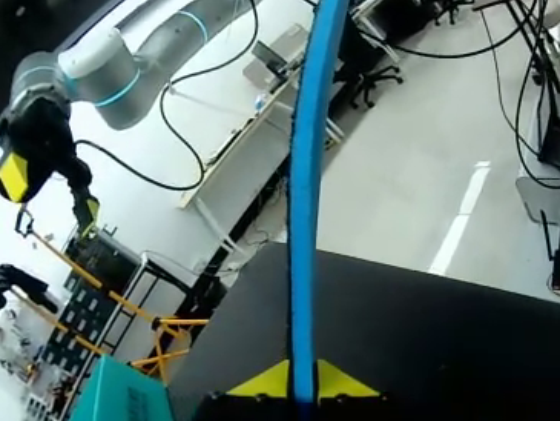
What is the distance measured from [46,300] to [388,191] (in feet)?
8.605

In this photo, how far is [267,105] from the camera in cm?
274.9

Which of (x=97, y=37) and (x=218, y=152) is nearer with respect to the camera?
(x=97, y=37)

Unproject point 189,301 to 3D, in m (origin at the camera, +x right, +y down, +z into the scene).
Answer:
(-0.902, 0.880, 3.013)

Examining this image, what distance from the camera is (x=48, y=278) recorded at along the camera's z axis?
232.5 cm

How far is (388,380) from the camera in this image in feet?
0.829

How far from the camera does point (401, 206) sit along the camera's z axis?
1672 millimetres

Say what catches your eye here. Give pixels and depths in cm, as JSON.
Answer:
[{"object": "insole", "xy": [304, 255], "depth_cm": 8.3}]

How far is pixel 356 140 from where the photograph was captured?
8.757 ft

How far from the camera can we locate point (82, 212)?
295mm

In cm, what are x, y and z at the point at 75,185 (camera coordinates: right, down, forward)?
(-23.6, -3.6, 32.1)

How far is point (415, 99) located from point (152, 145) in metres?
2.326

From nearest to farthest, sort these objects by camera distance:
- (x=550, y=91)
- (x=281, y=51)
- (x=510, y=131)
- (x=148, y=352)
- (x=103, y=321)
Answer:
(x=550, y=91) < (x=510, y=131) < (x=103, y=321) < (x=148, y=352) < (x=281, y=51)

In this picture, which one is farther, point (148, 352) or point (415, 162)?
point (148, 352)

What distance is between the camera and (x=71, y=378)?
7.233ft

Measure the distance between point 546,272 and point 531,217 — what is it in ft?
0.635

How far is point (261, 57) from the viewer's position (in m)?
2.969

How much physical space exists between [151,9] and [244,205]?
235.4 centimetres
